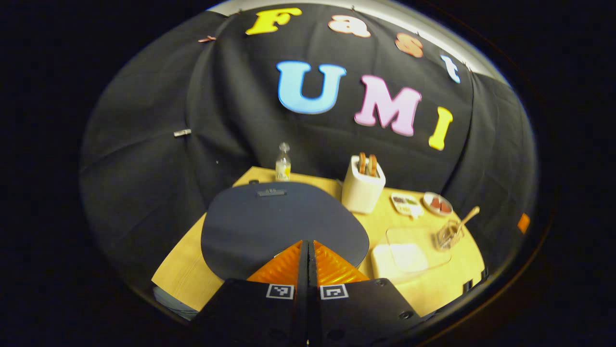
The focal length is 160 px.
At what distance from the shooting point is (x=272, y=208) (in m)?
0.225

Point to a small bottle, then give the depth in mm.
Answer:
(283,164), 592 mm

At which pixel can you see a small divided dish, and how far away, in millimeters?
(406, 204), 593 millimeters

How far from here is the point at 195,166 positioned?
0.743 m

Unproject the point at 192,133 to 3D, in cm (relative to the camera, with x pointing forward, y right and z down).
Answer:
(66.4, -66.4, -27.7)

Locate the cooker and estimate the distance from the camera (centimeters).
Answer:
(281, 221), 20.1 centimeters

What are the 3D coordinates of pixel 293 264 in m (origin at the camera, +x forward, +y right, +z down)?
(0.100, -0.011, 0.077)

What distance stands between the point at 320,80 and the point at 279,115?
0.923ft

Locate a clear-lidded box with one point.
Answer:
[406, 253]

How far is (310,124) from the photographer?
0.695m

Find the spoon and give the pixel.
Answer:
(468, 217)

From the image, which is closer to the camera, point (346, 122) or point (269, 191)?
point (269, 191)

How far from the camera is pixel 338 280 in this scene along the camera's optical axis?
0.077 m

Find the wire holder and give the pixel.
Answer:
(447, 234)

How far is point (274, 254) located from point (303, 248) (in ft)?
0.170

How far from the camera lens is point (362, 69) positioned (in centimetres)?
53.8

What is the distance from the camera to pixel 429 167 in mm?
745

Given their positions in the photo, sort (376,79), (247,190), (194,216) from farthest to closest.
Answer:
(194,216) → (376,79) → (247,190)

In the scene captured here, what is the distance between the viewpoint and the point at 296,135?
2.366ft

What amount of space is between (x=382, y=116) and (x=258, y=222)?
2.484ft

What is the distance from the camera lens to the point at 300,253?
11.5cm

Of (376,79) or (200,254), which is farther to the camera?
(376,79)

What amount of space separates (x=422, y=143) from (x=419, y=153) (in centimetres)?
7.3
